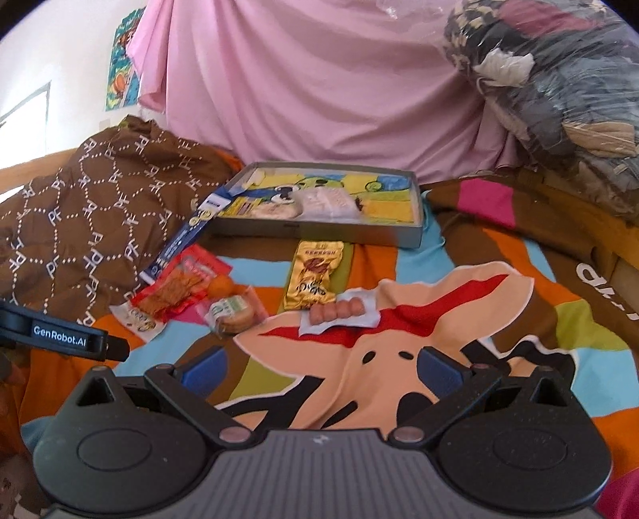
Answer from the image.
Prompt: I'd like the distance from the camera to the spot at pixel (x=339, y=352).
A) 0.143 meters
B) 0.288 meters
C) 0.101 meters
D) 0.203 meters
Response: B

Prompt: How far is the spot at pixel (x=431, y=394) from me, looking through this camera?
A) 0.203 meters
B) 0.098 meters
C) 0.292 meters
D) 0.141 meters
Response: A

Prompt: If I'm looking through this camera, how far away is the spot at pixel (x=274, y=482)?
A) 0.042 meters
B) 0.076 meters
Response: A

Prompt: Is the distance from the camera to the spot at pixel (x=121, y=71) greater than the distance to the spot at pixel (x=209, y=436)?
A) No
B) Yes
Response: B

Prompt: Compute the depth of the spot at pixel (x=296, y=333) in camera coordinates.
A) 0.316 meters
B) 0.640 meters
Response: A

Prompt: distance from the spot at pixel (x=87, y=424) to the spot at pixel (x=339, y=352)?
A) 0.405 meters
B) 0.256 meters
Response: B

Prompt: In this picture, how far from the camera is the spot at pixel (x=87, y=424)?
A) 0.046 meters
B) 0.013 meters
C) 0.085 meters
D) 0.025 meters
Response: A

